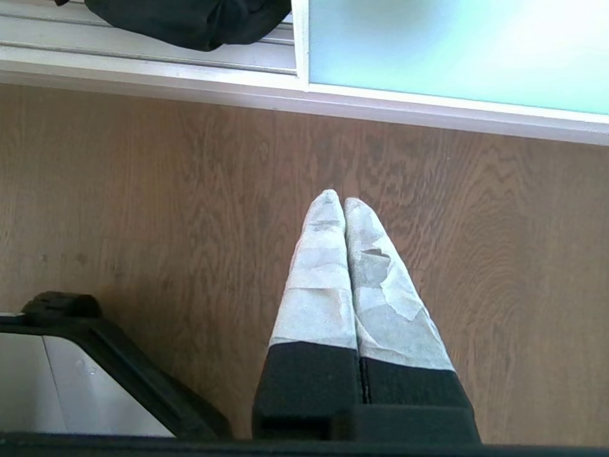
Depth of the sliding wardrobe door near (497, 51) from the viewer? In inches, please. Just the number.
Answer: 15.2
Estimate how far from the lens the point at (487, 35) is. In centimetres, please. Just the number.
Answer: 36.1
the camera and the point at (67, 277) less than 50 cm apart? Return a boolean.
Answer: false
